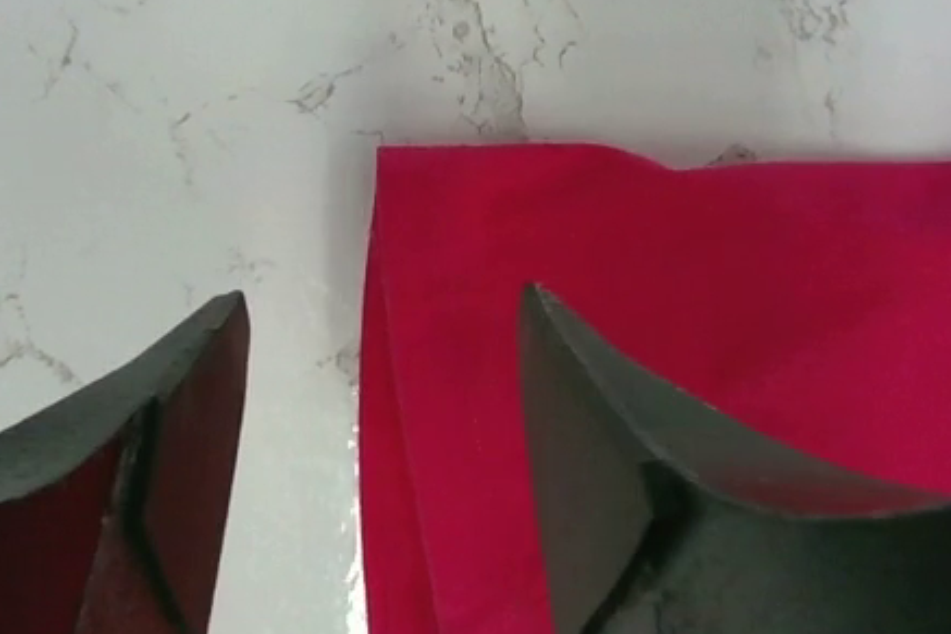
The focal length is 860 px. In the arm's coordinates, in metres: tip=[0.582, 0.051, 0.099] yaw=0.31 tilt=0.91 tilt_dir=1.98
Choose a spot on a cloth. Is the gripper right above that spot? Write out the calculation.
Cloth: pixel (871, 312)
Going straight down, the gripper lands at: (417, 287)
Offset right in the picture ≈ 0.112 m
Offset up in the picture ≈ -0.007 m
Picture right, in the arm's axes = (cos(yaw), sin(yaw)) = (cos(0.31), sin(0.31)) = (0.952, 0.305)
Picture up, in the arm's axes = (-sin(yaw), cos(yaw)) = (-0.305, 0.952)
Move = offset right × picture right + offset up × picture up = 0.112 × (0.952, 0.305) + (-0.007) × (-0.305, 0.952) = (0.109, 0.027) m
New position = tip + move = (0.582, 0.051) + (0.109, 0.027) = (0.691, 0.078) m
Length of the move = √(0.109² + 0.027²) = 0.112 m
Lined up (within 0.02 m)? 0.112 ≥ 0.02, so no
